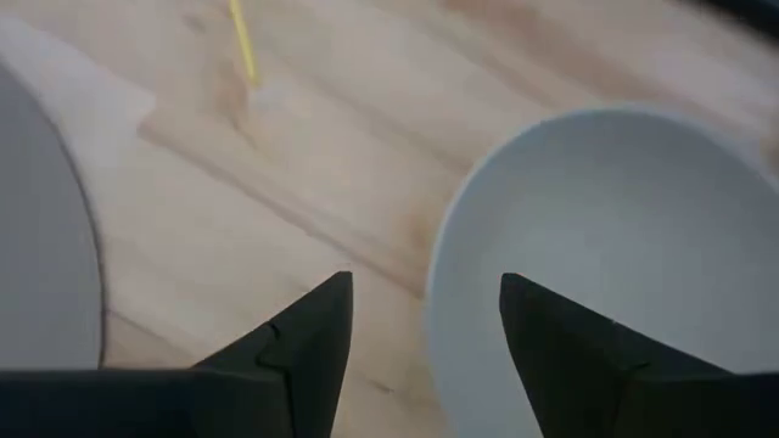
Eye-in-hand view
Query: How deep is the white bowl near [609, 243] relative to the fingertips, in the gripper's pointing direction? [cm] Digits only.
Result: 8.9
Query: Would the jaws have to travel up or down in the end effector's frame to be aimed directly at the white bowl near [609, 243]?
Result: down
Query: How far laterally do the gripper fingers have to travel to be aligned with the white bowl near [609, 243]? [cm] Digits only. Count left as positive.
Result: -10.0
